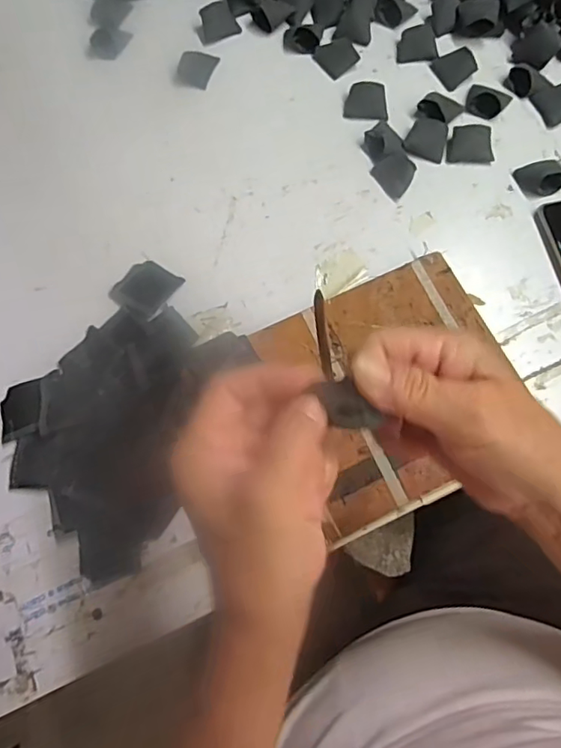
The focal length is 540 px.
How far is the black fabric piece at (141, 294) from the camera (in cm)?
49.6
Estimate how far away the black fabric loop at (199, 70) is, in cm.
59.2
